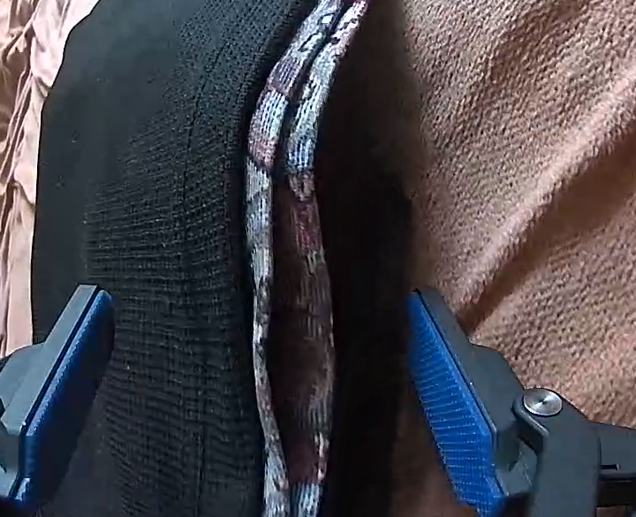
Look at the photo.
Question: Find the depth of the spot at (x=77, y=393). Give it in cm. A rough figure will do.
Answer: 9 cm

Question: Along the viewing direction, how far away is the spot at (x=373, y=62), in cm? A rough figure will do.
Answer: 14 cm

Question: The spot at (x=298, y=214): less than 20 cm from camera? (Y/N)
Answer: Y

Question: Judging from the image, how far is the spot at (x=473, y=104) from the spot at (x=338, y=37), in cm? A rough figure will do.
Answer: 3 cm

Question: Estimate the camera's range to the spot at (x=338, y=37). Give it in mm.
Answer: 113 mm

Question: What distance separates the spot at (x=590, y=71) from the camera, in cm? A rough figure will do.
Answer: 9 cm

